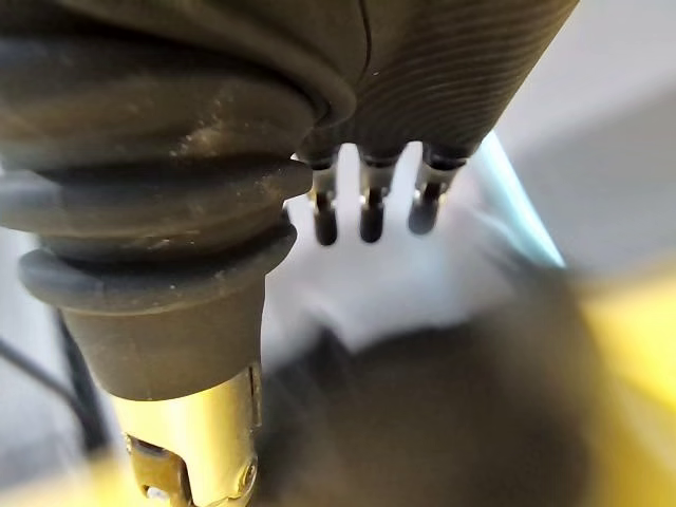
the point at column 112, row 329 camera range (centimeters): 6.2
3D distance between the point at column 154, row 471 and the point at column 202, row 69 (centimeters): 9.5
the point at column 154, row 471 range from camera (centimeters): 8.4
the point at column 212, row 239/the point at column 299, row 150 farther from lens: point at column 299, row 150
